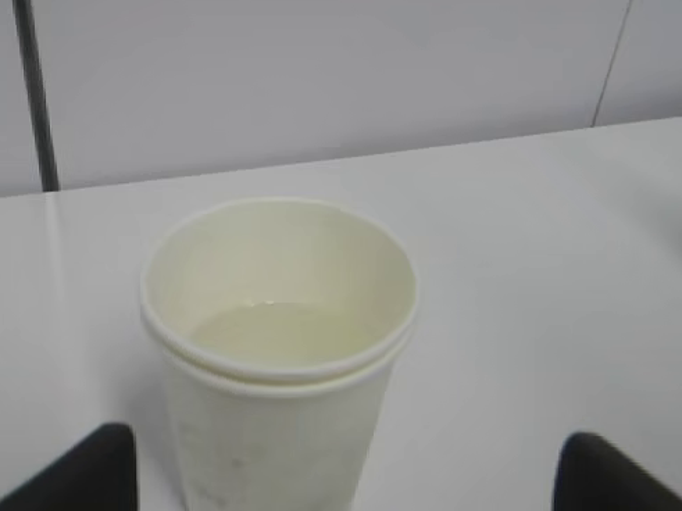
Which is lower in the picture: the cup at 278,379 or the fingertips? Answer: In the picture, the fingertips appear lower than the cup at 278,379.
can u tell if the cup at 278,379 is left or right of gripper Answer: left
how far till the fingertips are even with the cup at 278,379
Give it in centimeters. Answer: Close to 3.0 cm.
